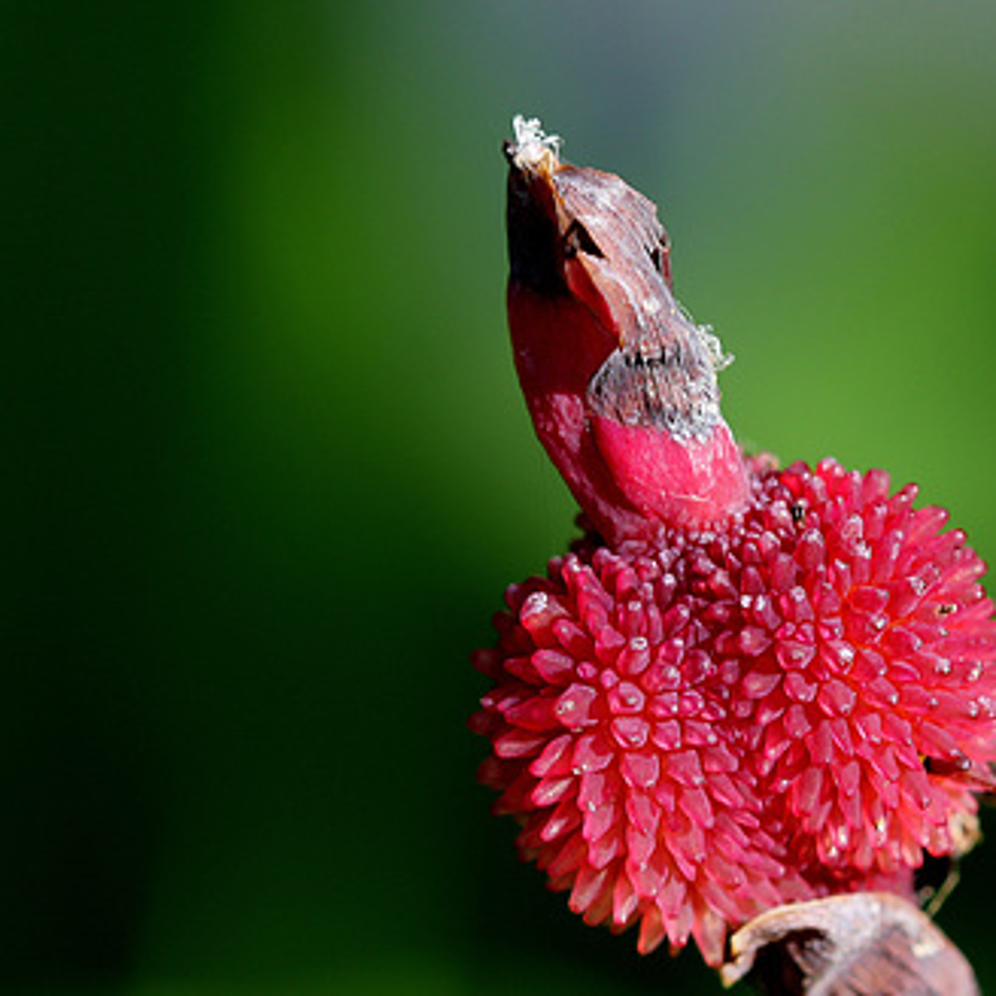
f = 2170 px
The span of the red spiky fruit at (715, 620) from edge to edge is 0.024 m.
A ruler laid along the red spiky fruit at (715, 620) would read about 0.037 m.
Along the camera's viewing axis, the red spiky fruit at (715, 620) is 0.098 m out.
